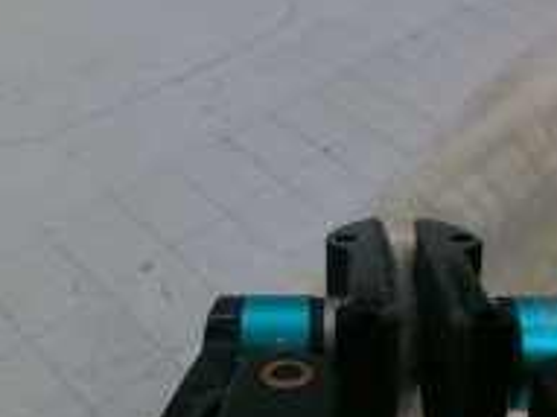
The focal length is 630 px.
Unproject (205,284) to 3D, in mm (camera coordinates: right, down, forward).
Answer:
(-17, 19, 156)

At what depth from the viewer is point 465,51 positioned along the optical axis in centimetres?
24.7

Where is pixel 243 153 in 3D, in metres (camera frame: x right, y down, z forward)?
(-0.010, -0.016, 0.191)

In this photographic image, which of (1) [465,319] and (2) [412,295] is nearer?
(1) [465,319]

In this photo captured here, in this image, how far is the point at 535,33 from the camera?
264 mm

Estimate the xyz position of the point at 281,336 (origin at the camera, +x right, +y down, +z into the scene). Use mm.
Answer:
(1, 17, 82)

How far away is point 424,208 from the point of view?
0.141 m

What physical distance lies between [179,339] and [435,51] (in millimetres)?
159

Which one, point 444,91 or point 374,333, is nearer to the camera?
point 374,333

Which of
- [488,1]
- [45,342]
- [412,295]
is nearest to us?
[412,295]

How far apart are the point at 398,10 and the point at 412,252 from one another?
0.187 metres

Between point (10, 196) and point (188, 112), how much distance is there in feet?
0.193

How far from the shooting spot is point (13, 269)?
6.07 inches

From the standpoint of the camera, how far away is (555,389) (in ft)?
0.210

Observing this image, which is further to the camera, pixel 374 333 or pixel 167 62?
pixel 167 62

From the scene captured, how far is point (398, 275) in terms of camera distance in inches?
3.85

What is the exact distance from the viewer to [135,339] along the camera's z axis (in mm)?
143

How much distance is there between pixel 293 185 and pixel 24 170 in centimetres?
7.3

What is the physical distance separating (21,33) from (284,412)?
20.1 cm

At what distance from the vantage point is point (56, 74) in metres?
0.210

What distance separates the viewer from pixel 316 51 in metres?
0.235

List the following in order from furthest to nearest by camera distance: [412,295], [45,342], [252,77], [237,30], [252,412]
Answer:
1. [237,30]
2. [252,77]
3. [45,342]
4. [412,295]
5. [252,412]

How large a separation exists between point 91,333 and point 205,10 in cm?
14.8
